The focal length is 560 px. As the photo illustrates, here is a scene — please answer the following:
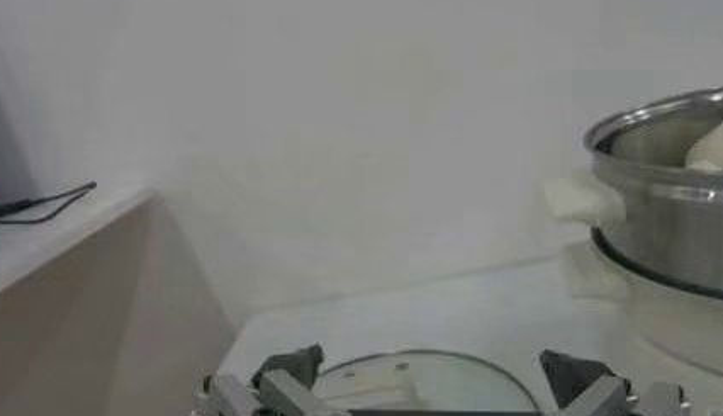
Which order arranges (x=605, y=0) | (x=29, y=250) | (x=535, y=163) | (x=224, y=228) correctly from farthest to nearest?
(x=224, y=228), (x=535, y=163), (x=605, y=0), (x=29, y=250)

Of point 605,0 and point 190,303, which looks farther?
point 190,303

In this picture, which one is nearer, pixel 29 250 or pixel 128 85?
pixel 29 250

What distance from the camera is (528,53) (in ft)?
2.110

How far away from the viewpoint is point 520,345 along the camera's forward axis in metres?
0.551

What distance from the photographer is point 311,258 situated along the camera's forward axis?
2.483ft

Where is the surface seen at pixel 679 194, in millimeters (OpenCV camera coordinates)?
(178, -8, 297)

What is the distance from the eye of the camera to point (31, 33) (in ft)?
2.343

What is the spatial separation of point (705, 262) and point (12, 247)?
60.8 centimetres

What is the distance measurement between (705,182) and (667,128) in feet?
0.647

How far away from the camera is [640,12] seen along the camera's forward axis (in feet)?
2.016

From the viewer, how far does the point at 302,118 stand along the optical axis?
2.301 ft

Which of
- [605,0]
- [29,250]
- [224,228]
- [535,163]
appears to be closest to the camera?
[29,250]

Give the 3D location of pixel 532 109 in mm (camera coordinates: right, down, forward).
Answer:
(207, -119, 662)

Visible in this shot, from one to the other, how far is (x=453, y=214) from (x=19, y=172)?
572mm

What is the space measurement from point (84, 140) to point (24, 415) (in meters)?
0.452

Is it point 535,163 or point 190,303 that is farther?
point 190,303

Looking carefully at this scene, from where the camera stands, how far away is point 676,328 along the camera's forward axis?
331 millimetres

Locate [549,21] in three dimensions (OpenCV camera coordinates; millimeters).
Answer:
(217, -215, 630)

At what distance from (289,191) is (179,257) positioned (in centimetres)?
18.4

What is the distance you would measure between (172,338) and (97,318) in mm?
108

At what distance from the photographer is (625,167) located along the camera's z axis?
333 mm

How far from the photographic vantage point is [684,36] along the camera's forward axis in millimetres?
616
